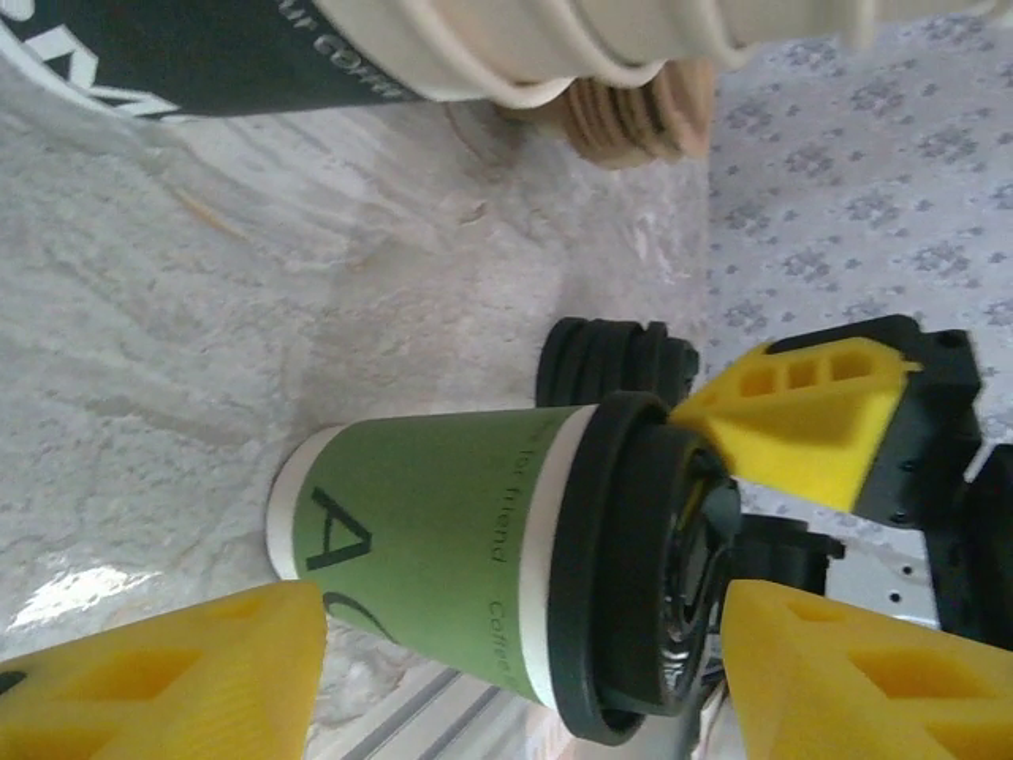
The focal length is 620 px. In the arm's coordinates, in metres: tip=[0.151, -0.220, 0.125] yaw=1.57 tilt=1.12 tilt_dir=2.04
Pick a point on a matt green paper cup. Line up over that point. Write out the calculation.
Matt green paper cup: pixel (448, 534)
Spot straight below the gripper: (100, 519)
Error right in the picture ≈ 0.041 m
Error up in the picture ≈ -0.003 m
Picture right, in the arm's axes = (cos(yaw), sin(yaw)) = (cos(1.57), sin(1.57)) = (0.001, 1.000)
Picture up, in the arm's axes = (-sin(yaw), cos(yaw)) = (-1.000, 0.001)
Move = error right · picture right + error up · picture up = 0.041 · (0.001, 1.000) + (-0.003) · (-1.000, 0.001) = (0.003, 0.041) m
New position = tip + move = (0.151, -0.220) + (0.003, 0.041) = (0.154, -0.179) m
Distance to move = √(0.003² + 0.041²) = 0.041 m
Lined up before moving (within 0.02 m)? 0.041 ≥ 0.02, so no
